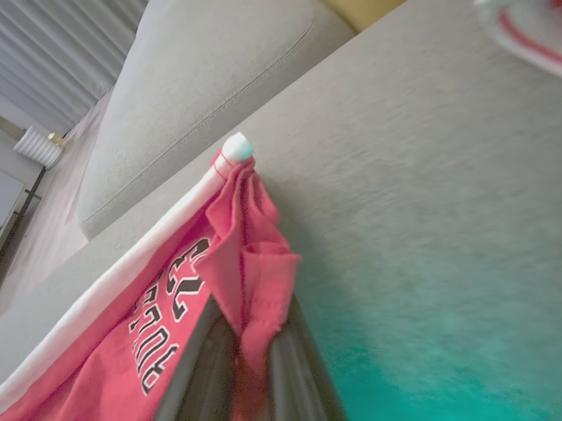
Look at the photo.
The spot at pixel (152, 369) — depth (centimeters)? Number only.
10.7
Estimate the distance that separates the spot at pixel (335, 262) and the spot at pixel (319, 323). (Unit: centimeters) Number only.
2.5
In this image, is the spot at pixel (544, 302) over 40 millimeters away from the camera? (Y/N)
Y
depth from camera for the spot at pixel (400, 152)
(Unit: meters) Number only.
0.135
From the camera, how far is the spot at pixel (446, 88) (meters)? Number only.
0.143
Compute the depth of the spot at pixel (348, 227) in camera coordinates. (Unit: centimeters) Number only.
12.6
